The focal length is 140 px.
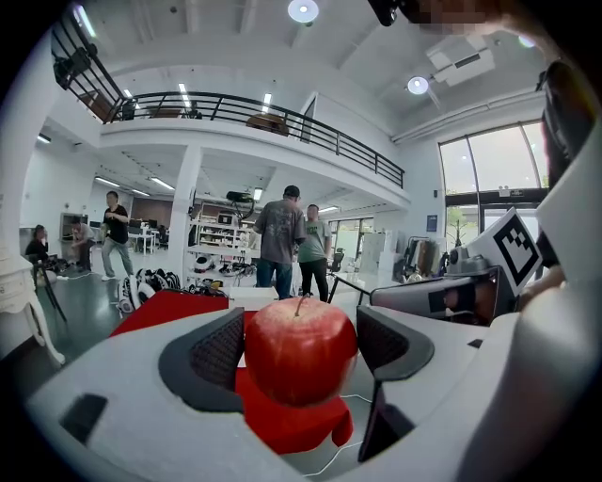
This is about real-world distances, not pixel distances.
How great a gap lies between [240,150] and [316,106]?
7.973ft

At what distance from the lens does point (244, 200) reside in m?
2.077

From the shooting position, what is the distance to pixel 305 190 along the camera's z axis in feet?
13.567

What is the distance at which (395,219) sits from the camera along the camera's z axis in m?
4.020

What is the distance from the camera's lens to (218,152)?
1.896 m

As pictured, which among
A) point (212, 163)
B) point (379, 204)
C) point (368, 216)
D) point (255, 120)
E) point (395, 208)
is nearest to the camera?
point (255, 120)

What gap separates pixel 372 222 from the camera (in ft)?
15.934

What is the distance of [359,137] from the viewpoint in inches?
127.34

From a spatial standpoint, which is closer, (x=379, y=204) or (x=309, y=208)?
(x=309, y=208)

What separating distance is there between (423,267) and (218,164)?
5.528m

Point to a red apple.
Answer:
(300,347)

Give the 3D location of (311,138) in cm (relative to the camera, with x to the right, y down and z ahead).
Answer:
(23.1, -212.1, 264.1)

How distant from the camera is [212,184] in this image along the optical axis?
402.3 cm

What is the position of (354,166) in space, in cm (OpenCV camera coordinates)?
(110.7, -151.5, 266.6)

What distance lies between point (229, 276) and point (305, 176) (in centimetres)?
226.7

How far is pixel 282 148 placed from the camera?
217.6cm

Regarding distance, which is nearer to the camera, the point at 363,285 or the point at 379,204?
the point at 363,285

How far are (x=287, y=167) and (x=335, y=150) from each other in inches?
52.08
